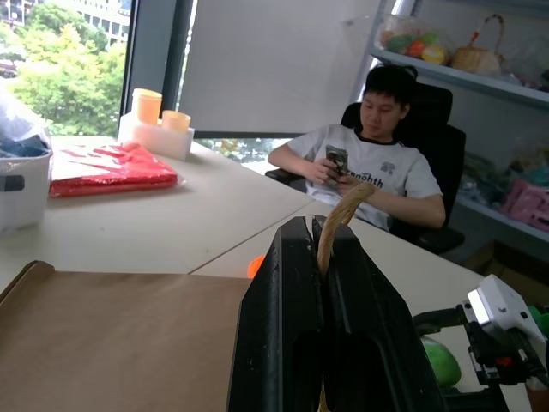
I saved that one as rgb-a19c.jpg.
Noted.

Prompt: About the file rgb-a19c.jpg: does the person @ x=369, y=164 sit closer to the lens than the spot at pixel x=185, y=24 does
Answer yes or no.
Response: no

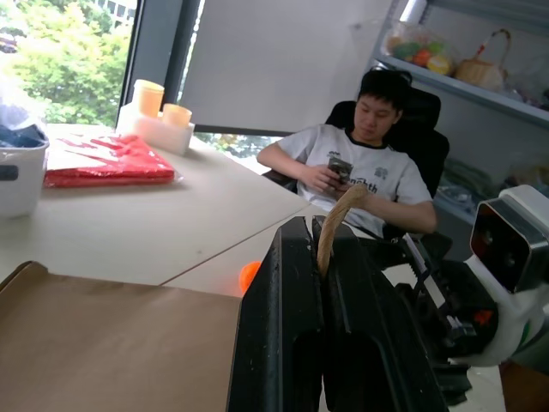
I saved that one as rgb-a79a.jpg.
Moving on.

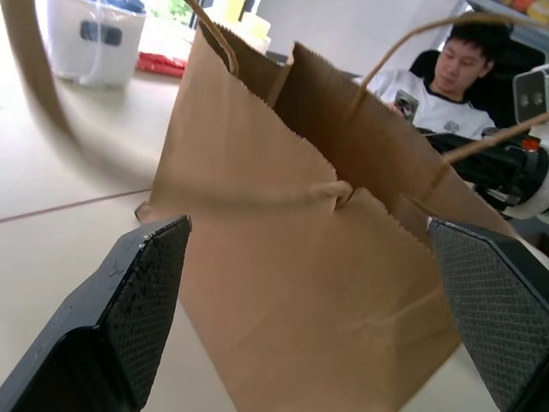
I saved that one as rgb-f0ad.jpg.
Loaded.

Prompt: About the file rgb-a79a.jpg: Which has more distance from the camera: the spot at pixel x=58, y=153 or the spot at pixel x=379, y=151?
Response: That would be the spot at pixel x=379, y=151.

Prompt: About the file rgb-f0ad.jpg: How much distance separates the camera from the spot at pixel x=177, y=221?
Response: Its depth is about 92 mm.

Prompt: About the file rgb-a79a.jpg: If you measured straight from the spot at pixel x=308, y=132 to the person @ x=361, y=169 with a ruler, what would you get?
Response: ~213 mm

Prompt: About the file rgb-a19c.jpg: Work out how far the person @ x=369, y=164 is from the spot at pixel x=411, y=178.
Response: Looks like 139 mm.

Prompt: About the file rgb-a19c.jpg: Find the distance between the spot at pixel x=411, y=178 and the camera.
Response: I'd say 1074 mm.

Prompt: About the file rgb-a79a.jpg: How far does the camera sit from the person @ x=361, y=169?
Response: The depth is 1073 mm.

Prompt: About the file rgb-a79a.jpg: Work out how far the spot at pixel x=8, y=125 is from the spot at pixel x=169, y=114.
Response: Roughly 366 mm in a straight line.

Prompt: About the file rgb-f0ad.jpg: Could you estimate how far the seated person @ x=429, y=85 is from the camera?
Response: Depth: 1037 mm.

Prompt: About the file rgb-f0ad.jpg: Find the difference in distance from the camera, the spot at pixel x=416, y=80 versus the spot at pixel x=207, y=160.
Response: Approximately 860 mm.

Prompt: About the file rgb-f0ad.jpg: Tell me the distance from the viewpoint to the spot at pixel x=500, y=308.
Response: Looks like 68 mm.

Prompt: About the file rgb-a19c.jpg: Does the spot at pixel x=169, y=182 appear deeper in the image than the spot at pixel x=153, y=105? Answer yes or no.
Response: no

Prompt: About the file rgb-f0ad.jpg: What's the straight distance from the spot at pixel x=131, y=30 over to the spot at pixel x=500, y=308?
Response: Roughly 454 mm in a straight line.

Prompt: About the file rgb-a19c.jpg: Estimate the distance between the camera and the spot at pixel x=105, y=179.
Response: The camera is 516 mm from the spot at pixel x=105, y=179.

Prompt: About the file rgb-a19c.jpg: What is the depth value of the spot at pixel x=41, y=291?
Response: The depth is 295 mm.

